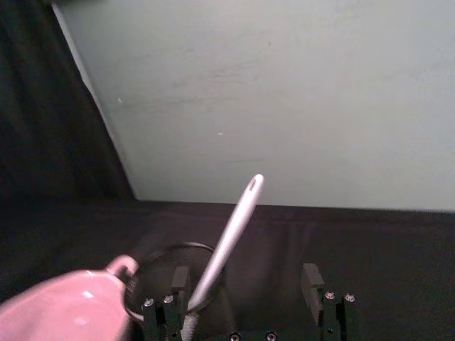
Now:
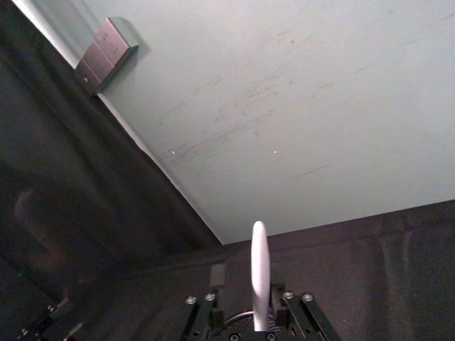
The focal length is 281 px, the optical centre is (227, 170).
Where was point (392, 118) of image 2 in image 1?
[322, 139]
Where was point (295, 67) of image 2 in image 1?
[264, 66]
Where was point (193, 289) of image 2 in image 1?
[114, 231]
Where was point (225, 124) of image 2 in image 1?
[182, 92]
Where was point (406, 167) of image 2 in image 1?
[318, 181]
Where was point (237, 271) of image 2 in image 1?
[163, 224]
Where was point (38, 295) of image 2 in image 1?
out of view
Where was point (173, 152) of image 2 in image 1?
[119, 100]
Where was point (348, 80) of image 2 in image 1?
[301, 95]
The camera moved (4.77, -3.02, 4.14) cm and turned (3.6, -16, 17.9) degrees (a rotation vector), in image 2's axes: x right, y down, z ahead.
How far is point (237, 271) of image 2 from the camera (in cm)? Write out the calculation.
In image 1: (163, 224)
Lens distortion: small
With the camera's turn undone = (163, 224) rotated by (-3.6, 16, -17.9) degrees = (263, 246)
Shift in x = 263 - 237 = 26 px
Pixels from centre = 263 - 227 = 36 px
Depth = (focal length × move right - pixels from centre × move ahead) / shift = (281 × 4.77 - 36 × 4.14) / 26 = (1340.37 - 149.04) / 26 = 1191.33 / 26 = 45.8 cm
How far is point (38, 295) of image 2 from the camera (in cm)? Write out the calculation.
In image 1: out of view, so can't triangulate
Depth by eye ≈ 78.2 cm
